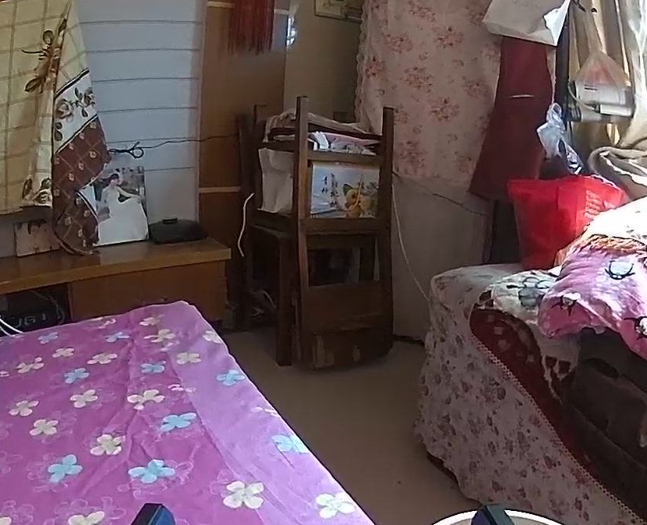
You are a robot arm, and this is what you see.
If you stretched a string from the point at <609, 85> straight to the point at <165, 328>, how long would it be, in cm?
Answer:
I'd say 150.5 cm.
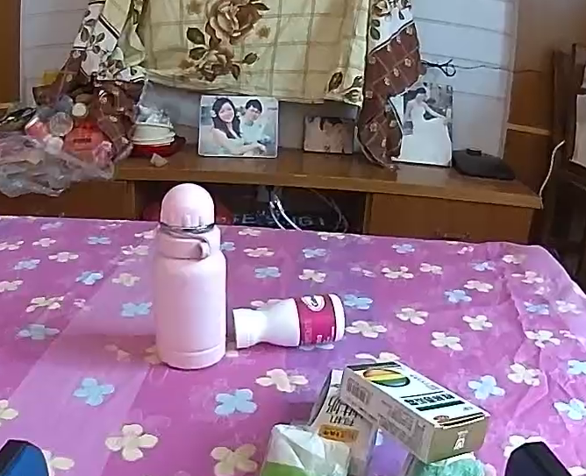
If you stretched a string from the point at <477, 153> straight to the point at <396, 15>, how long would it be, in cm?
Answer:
I'd say 57.4 cm.
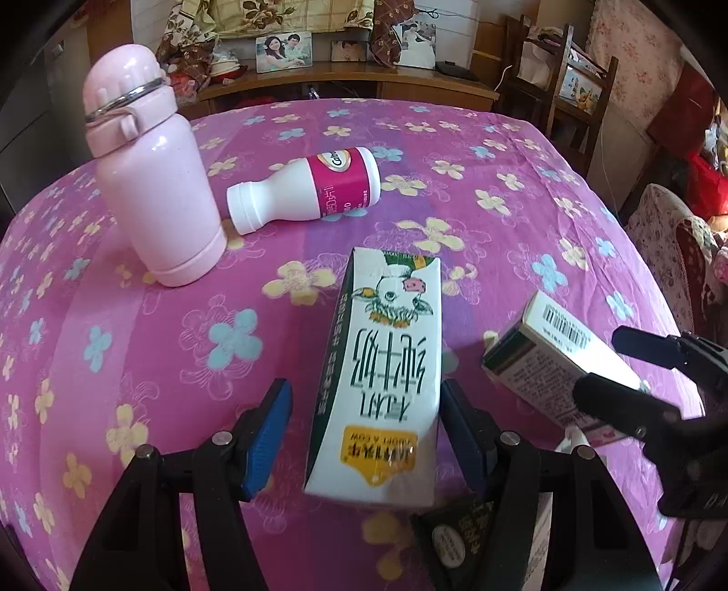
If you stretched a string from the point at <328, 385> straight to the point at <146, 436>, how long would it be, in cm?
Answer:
I'd say 11.9 cm.
